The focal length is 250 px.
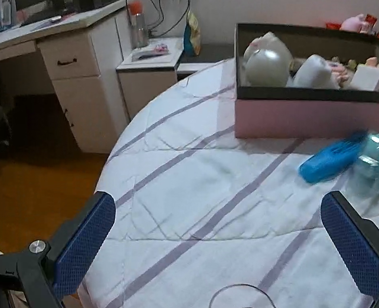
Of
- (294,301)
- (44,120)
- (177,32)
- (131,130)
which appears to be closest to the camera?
(294,301)

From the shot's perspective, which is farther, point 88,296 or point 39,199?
point 39,199

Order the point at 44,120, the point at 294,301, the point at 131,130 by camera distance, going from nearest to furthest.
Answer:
the point at 294,301, the point at 131,130, the point at 44,120

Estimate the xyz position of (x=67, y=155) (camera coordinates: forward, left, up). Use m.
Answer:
(1.359, 0.728, -0.026)

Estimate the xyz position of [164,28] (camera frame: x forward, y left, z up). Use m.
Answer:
(1.284, 0.158, 0.705)

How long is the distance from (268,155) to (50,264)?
20.3cm

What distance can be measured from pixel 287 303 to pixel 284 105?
6.74 inches

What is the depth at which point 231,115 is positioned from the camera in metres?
0.277

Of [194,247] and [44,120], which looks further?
[44,120]

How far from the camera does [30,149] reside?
56.20 inches

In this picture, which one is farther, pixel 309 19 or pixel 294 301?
pixel 309 19

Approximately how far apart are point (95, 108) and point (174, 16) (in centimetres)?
66.1

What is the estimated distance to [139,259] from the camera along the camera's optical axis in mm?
165

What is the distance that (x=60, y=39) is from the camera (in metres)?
0.866

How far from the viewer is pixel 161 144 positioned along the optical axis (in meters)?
0.251

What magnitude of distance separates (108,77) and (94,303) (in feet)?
3.486

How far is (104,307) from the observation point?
13.9cm

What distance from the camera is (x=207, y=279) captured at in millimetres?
150

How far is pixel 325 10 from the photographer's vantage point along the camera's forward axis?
105.0 centimetres

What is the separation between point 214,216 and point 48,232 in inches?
43.45

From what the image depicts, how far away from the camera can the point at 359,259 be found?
67mm

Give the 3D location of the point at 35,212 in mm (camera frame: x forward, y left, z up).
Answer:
(1071, 786, -320)

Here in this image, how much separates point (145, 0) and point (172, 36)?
26.9 cm
